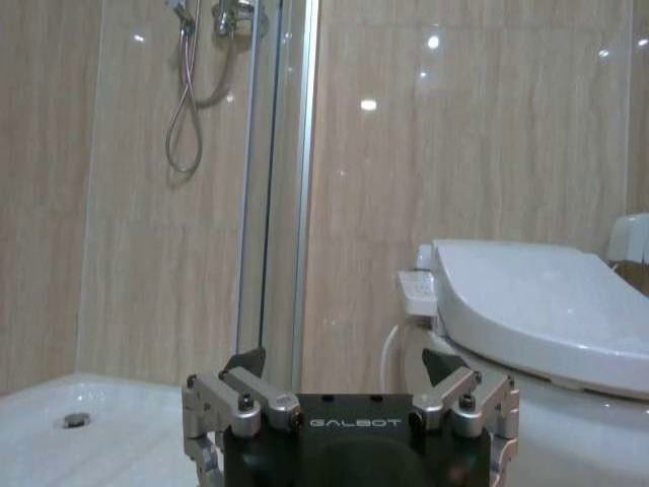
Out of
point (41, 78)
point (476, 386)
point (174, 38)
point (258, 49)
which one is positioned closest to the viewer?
point (476, 386)

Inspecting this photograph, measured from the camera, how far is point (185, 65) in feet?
4.176

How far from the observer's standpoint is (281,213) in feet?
3.891

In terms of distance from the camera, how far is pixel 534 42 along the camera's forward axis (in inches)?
46.65

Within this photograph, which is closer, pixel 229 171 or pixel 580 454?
pixel 580 454

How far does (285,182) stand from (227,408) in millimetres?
1110

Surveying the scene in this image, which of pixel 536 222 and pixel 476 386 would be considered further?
pixel 536 222

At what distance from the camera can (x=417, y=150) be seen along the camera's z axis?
47.25 inches

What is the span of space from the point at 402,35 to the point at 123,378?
1428 millimetres

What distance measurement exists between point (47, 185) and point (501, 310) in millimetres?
1394

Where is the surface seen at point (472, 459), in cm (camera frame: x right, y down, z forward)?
(5.8, 6.4, 13.3)

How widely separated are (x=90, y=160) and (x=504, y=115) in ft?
5.170

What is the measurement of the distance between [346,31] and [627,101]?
101.2cm

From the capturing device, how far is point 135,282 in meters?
1.257

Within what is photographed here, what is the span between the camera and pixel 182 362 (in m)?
1.228

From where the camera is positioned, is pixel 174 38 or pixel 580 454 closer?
pixel 580 454

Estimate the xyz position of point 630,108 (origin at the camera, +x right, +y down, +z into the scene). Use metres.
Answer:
(1.058, -0.367, 1.159)

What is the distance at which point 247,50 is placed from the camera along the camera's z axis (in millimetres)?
1256

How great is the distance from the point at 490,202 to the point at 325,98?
66.3 centimetres

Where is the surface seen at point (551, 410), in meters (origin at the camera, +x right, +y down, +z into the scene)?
(0.328, 0.181, 0.485)

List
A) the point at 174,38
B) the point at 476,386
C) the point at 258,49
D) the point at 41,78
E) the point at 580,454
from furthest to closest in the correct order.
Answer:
the point at 174,38
the point at 41,78
the point at 258,49
the point at 580,454
the point at 476,386

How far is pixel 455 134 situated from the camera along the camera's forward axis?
3.913 feet

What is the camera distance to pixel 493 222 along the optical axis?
1171 millimetres
